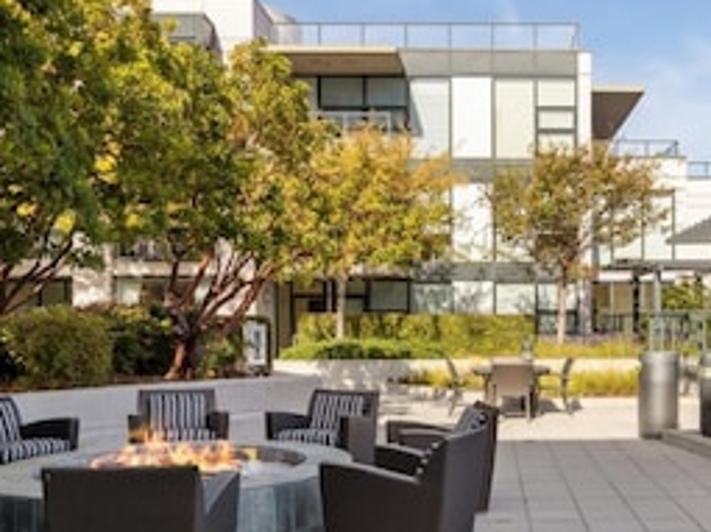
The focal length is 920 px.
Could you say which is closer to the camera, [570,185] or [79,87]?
[79,87]

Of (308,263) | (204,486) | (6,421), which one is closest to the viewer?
(204,486)

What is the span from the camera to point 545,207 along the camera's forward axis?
74.4 feet

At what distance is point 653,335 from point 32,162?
1027cm

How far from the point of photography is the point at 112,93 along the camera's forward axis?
436 inches

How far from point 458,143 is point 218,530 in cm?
2345

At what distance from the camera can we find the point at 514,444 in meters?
11.7

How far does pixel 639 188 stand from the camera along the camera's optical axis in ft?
74.5

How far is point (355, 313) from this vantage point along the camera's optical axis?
1075 inches

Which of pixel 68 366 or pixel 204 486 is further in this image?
pixel 68 366

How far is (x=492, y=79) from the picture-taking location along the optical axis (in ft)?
90.8

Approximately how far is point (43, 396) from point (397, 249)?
927 cm

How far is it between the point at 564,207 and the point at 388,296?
6.61 metres

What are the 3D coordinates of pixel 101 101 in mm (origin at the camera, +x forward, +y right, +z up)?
(10864, -2714, 1818)

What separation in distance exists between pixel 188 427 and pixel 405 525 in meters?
4.43

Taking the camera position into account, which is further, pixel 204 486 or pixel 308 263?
pixel 308 263

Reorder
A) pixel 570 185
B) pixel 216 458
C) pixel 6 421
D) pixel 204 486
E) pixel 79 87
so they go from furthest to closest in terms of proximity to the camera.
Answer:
pixel 570 185 → pixel 79 87 → pixel 6 421 → pixel 216 458 → pixel 204 486

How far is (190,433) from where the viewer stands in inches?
373

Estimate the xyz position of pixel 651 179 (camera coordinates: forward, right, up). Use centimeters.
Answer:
(2297, 769, 225)

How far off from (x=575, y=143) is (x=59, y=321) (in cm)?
1743

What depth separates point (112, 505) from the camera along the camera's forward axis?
15.0 feet

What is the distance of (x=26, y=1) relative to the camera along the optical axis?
8562mm

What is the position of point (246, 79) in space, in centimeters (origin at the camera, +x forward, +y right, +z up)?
(1582, -170, 309)
